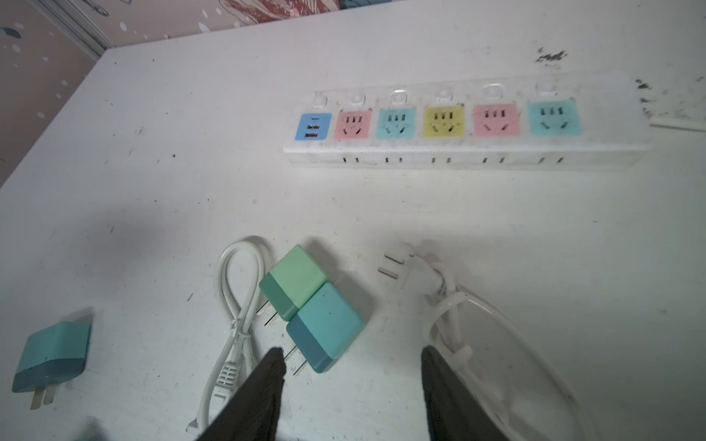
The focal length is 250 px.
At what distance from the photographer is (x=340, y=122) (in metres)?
0.249

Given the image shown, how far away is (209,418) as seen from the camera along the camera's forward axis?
187 mm

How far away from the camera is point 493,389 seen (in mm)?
164

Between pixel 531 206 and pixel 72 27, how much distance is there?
2.813ft

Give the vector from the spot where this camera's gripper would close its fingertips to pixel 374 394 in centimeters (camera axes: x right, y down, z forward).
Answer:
(1.7, 6.8, 8.2)

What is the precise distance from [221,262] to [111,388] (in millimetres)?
138

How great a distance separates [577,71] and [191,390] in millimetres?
455

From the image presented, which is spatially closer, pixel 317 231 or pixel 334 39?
pixel 317 231

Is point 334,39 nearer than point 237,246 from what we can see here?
No

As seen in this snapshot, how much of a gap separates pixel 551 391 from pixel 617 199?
14.8 centimetres

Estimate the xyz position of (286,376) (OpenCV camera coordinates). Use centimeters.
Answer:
(-5.2, 11.7, 19.4)

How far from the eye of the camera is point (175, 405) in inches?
8.01

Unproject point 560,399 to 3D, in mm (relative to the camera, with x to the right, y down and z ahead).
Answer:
(131, 108, 155)

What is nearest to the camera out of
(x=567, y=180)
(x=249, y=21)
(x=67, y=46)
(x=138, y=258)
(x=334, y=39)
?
(x=567, y=180)

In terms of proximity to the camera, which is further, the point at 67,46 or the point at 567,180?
the point at 67,46

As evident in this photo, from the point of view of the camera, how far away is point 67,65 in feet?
1.680

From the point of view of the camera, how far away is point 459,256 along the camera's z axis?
7.95 inches

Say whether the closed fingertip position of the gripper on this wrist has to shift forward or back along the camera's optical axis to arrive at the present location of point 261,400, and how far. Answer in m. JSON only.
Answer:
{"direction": "back", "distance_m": 0.020}

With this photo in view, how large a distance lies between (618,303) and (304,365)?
227 millimetres

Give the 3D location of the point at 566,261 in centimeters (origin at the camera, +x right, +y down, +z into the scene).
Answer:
(16.0, 3.1, 18.5)

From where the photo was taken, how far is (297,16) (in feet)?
1.453

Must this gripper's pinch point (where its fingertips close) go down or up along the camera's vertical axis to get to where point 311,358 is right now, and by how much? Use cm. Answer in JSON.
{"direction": "down", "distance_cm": 4.1}

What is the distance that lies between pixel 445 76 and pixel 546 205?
17.1 cm

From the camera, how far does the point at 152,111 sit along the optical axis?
0.387 meters

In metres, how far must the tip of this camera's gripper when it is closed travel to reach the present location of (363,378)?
0.107

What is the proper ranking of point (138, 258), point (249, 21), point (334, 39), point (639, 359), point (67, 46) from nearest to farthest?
point (639, 359) → point (138, 258) → point (334, 39) → point (249, 21) → point (67, 46)

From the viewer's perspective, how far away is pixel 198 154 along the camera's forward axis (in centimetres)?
32.2
